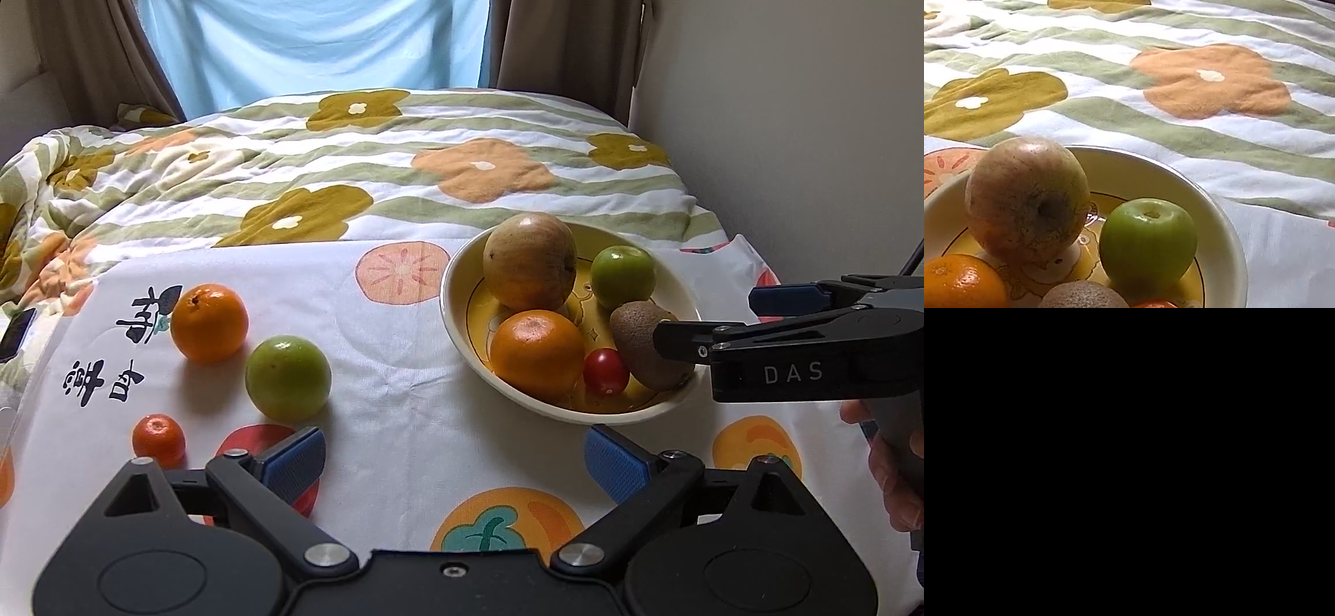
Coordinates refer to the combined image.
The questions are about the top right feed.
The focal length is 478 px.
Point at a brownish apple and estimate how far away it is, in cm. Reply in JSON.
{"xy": [1027, 208], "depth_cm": 24.9}
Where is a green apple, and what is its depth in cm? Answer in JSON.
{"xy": [1148, 243], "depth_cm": 24.2}
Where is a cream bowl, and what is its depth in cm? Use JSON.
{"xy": [1231, 233], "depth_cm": 25.8}
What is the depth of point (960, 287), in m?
0.222
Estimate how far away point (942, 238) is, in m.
0.296
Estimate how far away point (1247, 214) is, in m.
0.317
